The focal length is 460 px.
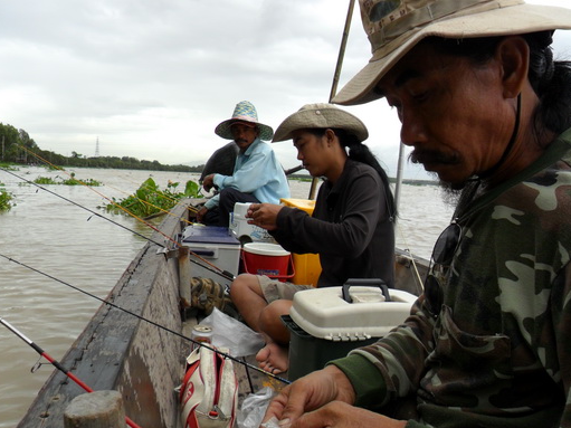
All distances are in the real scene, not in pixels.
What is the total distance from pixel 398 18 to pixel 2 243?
9524 millimetres

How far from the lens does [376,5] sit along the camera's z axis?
1.12 m

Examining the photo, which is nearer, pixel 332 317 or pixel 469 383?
pixel 469 383

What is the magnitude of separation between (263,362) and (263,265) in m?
1.34

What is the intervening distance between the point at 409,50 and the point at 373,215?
5.35 feet

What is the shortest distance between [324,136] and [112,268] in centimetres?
538

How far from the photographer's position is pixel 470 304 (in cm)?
101

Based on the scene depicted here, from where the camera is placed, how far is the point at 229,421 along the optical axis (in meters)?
2.02

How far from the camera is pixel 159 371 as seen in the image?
2066mm

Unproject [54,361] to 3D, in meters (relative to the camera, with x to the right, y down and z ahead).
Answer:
(-0.70, 0.44, 1.40)

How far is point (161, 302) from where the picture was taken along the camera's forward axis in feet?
8.85

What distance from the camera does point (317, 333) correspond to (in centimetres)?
215

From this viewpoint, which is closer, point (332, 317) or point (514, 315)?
point (514, 315)

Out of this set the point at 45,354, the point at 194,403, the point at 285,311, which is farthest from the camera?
the point at 285,311

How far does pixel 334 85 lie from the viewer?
21.0 feet

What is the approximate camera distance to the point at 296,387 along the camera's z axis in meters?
1.34

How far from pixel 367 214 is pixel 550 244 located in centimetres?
173

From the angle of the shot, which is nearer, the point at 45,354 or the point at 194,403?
the point at 45,354

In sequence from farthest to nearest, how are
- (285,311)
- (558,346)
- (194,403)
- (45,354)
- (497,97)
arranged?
(285,311)
(194,403)
(45,354)
(497,97)
(558,346)

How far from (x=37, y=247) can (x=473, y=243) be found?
8.98m

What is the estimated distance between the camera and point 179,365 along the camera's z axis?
2704 millimetres

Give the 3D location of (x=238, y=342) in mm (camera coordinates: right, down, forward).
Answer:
(-324, 886, 3199)

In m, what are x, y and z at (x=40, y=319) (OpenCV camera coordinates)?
(-2.50, 1.07, 4.73)
